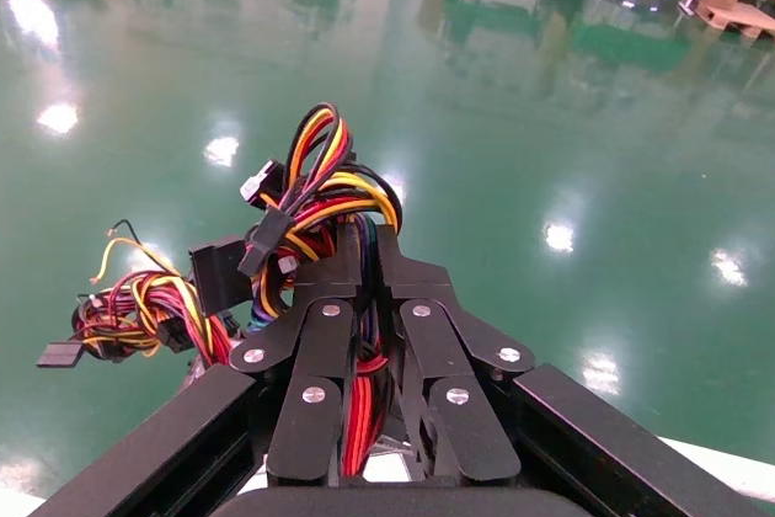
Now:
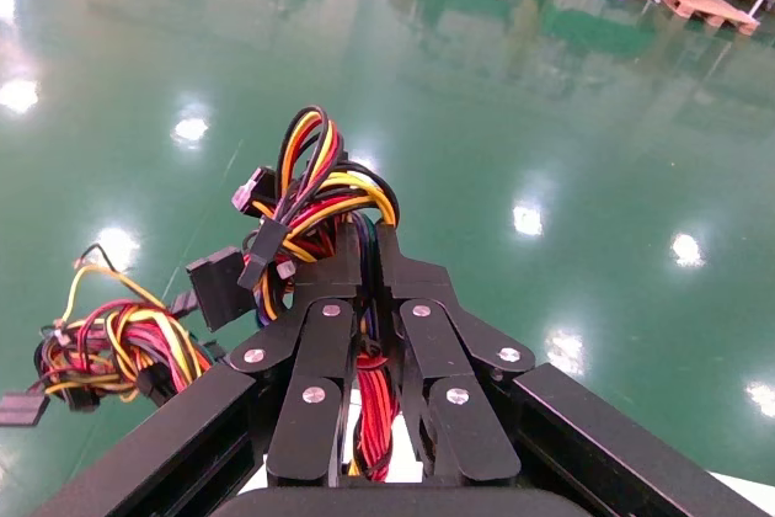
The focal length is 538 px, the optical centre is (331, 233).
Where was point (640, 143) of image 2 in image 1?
[673, 156]
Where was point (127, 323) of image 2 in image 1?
[149, 287]
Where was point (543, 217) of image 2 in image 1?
[573, 232]
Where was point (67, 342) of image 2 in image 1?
[99, 305]
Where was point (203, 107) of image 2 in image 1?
[234, 124]
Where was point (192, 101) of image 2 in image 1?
[224, 118]
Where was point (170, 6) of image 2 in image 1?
[204, 30]
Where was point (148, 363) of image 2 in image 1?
[166, 317]
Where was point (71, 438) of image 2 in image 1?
[105, 438]
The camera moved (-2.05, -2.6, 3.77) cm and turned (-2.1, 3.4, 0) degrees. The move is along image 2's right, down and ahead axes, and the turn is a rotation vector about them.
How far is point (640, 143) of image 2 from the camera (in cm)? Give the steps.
Match in image 1: (673, 156)
Lens distortion: small
Without the rotation = (673, 156) rotated by (2.1, -3.4, 0) degrees = (632, 139)
Parallax in x = 632 - 640 = -8 px, too small to triangulate
Estimated depth ~ 292.6 cm
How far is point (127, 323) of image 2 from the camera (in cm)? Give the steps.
Match in image 1: (149, 287)
Lens distortion: small
Without the rotation = (149, 287) rotated by (2.1, -3.4, 0) degrees = (113, 268)
Parallax in y = 268 - 323 = -55 px
Pixels from centre = 268 - 233 = 35 px
Depth = (focal length * move down - pixels from centre * move ahead) / parallax = (538 * (-2.6) - 35 * 3.77) / (-55) = (-1398.8 - 131.95) / (-55) = -1530.75 / (-55) = 27.8 cm
